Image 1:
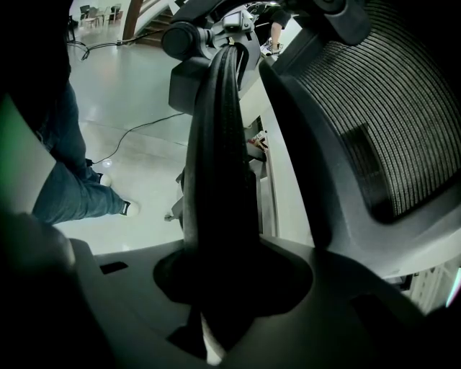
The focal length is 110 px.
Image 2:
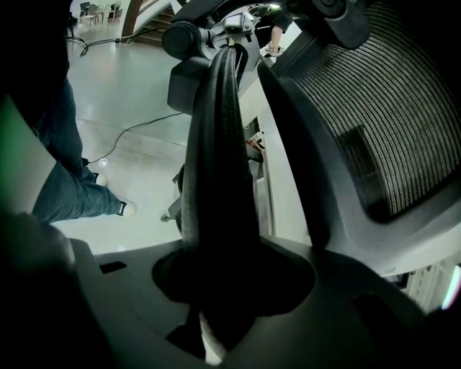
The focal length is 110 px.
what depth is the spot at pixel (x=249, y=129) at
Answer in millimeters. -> approximately 1483 mm
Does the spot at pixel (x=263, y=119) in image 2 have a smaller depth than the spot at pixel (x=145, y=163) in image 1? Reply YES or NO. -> NO
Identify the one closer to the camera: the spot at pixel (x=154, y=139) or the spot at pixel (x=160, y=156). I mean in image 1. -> the spot at pixel (x=154, y=139)
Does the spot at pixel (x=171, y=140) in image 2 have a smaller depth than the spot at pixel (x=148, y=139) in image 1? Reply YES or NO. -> NO
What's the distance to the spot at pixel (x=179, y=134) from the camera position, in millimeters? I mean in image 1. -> approximately 938 mm
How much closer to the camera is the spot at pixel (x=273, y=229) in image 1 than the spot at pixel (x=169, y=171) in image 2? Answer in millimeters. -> 423 mm
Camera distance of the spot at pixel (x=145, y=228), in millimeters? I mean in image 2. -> approximately 750 mm
